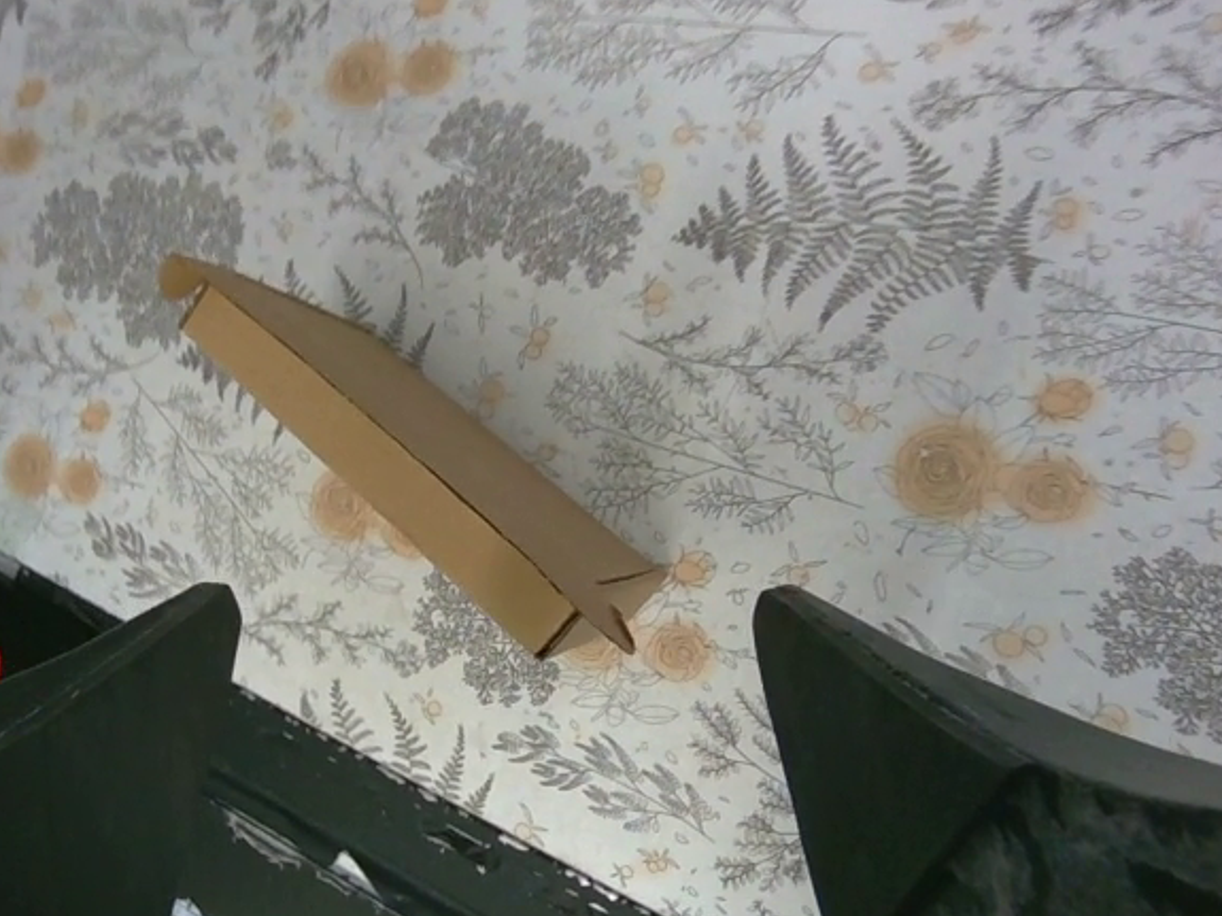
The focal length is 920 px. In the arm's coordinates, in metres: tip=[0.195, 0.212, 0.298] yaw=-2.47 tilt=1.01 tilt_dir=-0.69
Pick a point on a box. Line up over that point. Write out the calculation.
Box: at (506, 534)
Spot straight below the gripper: (702, 592)
Gap right in the image ≈ -0.048 m
Gap up in the image ≈ 0.020 m
Image right, in the arm's axes = (cos(yaw), sin(yaw)) = (cos(-2.47), sin(-2.47)) = (-0.783, -0.622)
Image up, in the arm's axes = (-sin(yaw), cos(yaw)) = (0.622, -0.783)
Move = gap right × image right + gap up × image up = -0.048 × (-0.783, -0.622) + 0.020 × (0.622, -0.783) = (0.050, 0.014) m
Target = tip + move = (0.195, 0.212) + (0.050, 0.014) = (0.245, 0.226) m
Length of the move = √(0.050² + 0.014²) = 0.052 m
Lined up already (within 0.02 m)? 0.052 ≥ 0.02, so no
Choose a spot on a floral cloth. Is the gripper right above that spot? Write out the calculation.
Floral cloth: at (883, 258)
Spot straight below the gripper: (702, 592)
Gap right in the image ≈ 0.085 m
Gap up in the image ≈ 0.151 m
Image right, in the arm's axes = (cos(yaw), sin(yaw)) = (cos(-2.47), sin(-2.47)) = (-0.783, -0.622)
Image up, in the arm's axes = (-sin(yaw), cos(yaw)) = (0.622, -0.783)
Move = gap right × image right + gap up × image up = 0.085 × (-0.783, -0.622) + 0.151 × (0.622, -0.783) = (0.027, -0.171) m
Target = tip + move = (0.195, 0.212) + (0.027, -0.171) = (0.222, 0.041) m
Length of the move = √(0.027² + (-0.171)²) = 0.173 m
Lined up (within 0.02 m)? 0.173 ≥ 0.02, so no
